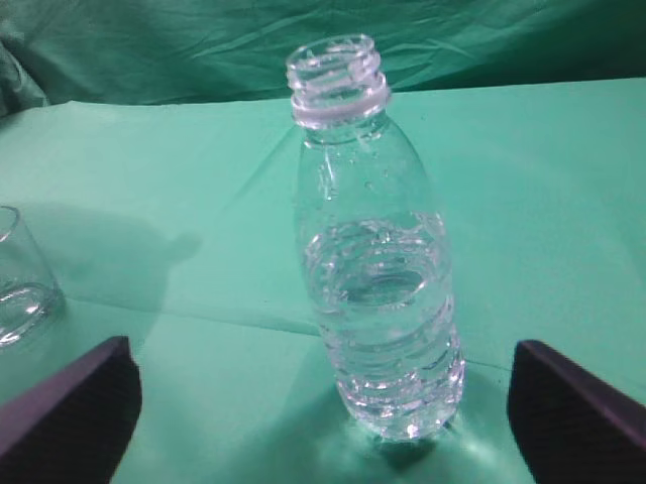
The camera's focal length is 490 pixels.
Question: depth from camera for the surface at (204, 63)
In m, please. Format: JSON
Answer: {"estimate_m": 0.660}

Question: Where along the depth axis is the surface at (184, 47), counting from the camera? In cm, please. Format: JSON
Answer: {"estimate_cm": 65.6}

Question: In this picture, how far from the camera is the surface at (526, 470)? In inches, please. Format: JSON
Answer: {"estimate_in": 8.4}

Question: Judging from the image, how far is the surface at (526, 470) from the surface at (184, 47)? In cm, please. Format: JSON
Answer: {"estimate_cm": 62.0}

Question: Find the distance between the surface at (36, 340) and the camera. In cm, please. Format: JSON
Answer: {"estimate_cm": 36.2}

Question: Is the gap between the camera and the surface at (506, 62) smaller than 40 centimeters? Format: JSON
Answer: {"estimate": false}

